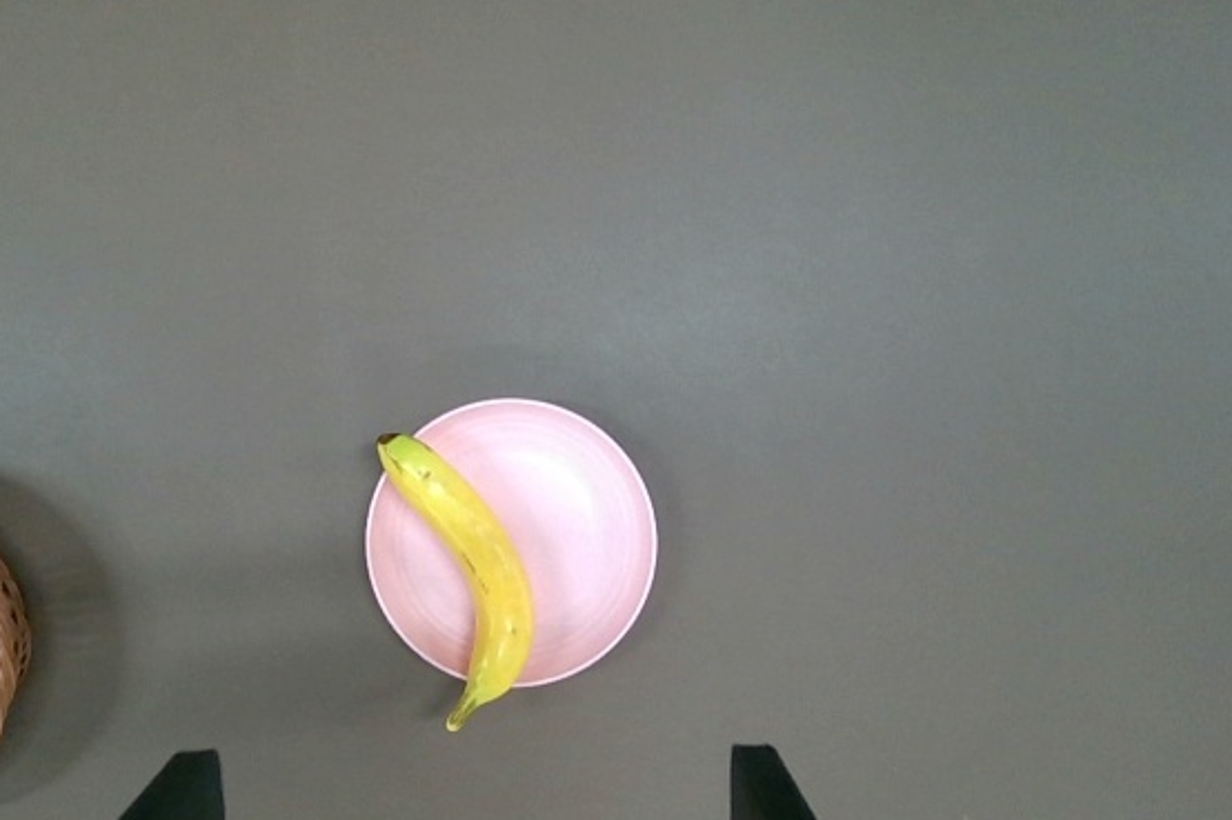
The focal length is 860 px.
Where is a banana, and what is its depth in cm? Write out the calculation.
Location: (436, 492)
Edge pixels: (437, 454), (498, 695)
Apparent span = √((498 − 437)² + (695 − 454)²) = 249 px
True span ≈ 16.4 cm
Depth = focal length × true span ÷ apparent span = 860 × 16.4 ÷ 249 = 56.6 cm
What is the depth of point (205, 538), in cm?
60.9
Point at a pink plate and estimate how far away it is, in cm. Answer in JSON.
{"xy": [570, 501], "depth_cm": 60.0}
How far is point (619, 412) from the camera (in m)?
0.60
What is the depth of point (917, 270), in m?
0.59
